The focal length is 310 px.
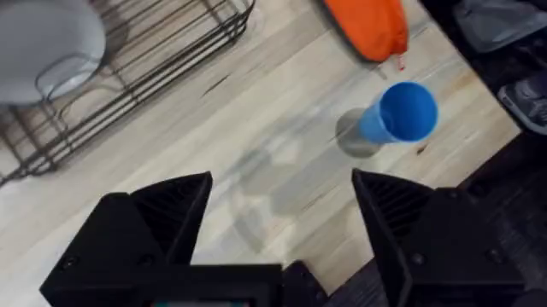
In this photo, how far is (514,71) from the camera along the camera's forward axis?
1.42 metres

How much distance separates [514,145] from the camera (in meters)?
1.43

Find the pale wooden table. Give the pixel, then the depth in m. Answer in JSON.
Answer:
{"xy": [255, 128], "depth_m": 0.469}

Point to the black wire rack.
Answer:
(136,59)

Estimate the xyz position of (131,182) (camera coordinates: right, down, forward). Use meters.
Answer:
(-0.211, 0.049, 0.451)

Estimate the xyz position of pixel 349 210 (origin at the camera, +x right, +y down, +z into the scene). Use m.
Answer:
(0.107, 0.092, 0.467)

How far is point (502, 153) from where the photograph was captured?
142.9cm

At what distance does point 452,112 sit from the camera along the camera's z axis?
1.611ft

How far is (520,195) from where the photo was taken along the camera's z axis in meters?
1.43

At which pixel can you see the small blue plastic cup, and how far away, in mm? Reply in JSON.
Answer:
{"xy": [395, 115], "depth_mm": 460}

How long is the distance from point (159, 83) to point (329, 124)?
263 mm

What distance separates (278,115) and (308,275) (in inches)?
9.23

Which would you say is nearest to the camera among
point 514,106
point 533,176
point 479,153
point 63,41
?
point 63,41

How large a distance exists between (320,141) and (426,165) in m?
0.17

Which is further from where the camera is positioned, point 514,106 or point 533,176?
point 533,176

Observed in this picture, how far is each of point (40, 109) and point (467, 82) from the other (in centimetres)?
64.7

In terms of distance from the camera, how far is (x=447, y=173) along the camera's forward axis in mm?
481

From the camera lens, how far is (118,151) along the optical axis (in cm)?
45.4

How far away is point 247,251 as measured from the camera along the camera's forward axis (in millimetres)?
452

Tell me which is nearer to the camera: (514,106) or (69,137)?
(69,137)
